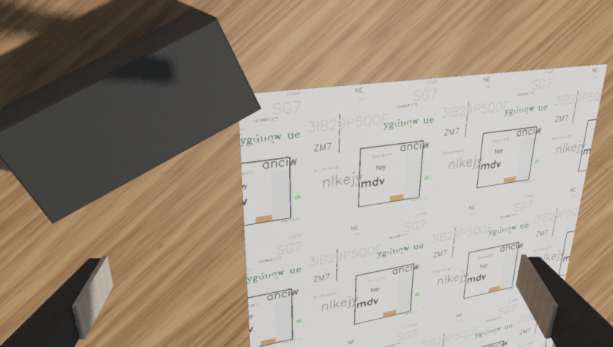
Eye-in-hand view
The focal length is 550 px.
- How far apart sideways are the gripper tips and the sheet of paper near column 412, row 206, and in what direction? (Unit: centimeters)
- Right 5.4 cm.
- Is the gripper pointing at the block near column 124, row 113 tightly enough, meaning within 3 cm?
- Nope.
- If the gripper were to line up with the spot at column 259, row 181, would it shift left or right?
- Left.
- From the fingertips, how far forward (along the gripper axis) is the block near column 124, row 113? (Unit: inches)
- 3.2 in.
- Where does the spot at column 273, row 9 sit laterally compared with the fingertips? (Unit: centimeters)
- Left 1.7 cm.
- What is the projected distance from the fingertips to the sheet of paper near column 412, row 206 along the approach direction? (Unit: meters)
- 0.165 m.
